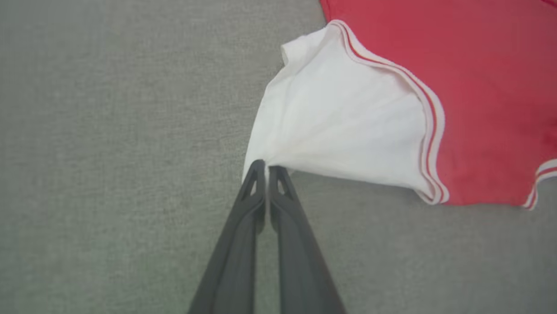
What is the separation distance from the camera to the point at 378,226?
143 millimetres

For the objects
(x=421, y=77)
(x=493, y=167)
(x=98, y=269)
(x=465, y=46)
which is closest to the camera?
(x=98, y=269)

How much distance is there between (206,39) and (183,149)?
0.105 meters

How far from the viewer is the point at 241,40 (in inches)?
7.40

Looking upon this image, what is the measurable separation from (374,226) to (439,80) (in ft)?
0.505

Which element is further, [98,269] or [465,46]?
[465,46]

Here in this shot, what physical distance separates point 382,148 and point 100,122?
0.202 m

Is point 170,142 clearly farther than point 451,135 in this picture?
No

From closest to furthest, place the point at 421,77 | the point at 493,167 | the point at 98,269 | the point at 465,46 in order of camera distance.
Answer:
the point at 98,269, the point at 493,167, the point at 421,77, the point at 465,46

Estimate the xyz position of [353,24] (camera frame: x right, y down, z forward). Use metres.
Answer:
(0.075, -0.132, 0.212)

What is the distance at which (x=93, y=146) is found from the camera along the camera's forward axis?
14.7cm

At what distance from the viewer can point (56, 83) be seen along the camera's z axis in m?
0.166

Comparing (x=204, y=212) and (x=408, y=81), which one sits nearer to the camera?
(x=204, y=212)

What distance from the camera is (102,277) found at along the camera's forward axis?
12.3 cm

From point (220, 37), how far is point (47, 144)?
0.499 ft

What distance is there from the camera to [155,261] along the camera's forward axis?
12.7cm

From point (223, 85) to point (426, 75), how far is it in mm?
181

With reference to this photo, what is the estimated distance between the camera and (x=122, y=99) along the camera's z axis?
161 mm

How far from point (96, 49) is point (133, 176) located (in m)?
0.128

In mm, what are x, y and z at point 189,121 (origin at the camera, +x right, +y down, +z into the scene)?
(-63, -25, 156)

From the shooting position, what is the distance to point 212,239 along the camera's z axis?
0.436ft

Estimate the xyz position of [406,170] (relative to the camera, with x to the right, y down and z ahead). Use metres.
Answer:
(0.090, 0.010, 0.153)

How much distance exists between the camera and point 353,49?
0.185m
